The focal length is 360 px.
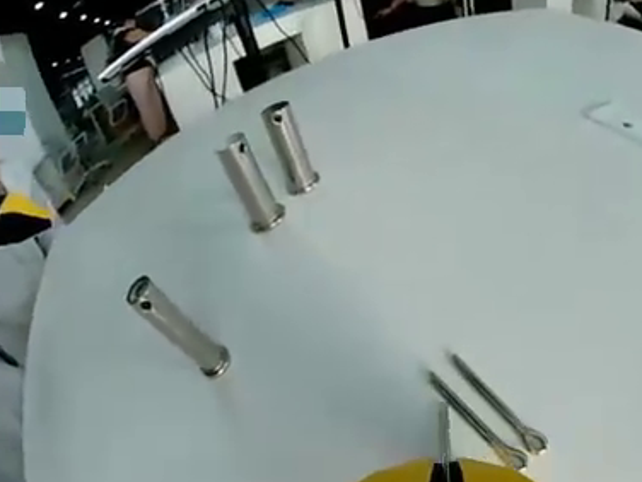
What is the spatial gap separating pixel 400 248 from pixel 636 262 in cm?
12.8

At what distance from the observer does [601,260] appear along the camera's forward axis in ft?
0.46

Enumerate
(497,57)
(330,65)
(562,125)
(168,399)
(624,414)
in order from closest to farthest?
(624,414), (168,399), (562,125), (497,57), (330,65)

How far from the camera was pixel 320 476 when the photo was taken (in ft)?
0.40

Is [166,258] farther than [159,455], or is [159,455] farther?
[166,258]

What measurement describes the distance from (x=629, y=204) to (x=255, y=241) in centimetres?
24.1

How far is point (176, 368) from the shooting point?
18.8 cm

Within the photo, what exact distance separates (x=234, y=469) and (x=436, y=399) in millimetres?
95

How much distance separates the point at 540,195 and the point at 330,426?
6.85 inches

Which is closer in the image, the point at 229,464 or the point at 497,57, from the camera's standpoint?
the point at 229,464

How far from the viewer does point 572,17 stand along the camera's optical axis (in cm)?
59.1

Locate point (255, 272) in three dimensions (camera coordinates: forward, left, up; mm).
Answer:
(218, 40, -18)

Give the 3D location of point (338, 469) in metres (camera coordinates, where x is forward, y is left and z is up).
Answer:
(0.120, -0.002, -0.086)

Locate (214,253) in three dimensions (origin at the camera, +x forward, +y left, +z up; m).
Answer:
(0.249, 0.076, -0.007)

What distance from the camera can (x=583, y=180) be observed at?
0.19 metres

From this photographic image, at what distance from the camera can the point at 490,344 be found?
0.441 feet

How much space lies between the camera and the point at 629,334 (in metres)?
0.11

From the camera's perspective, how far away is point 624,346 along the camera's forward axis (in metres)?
0.11

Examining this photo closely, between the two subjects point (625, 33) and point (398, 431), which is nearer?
point (398, 431)

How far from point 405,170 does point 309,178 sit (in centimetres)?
6.7

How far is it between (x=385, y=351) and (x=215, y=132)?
39.3cm

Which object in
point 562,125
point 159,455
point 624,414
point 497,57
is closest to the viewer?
point 624,414

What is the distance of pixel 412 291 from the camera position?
16.8 centimetres
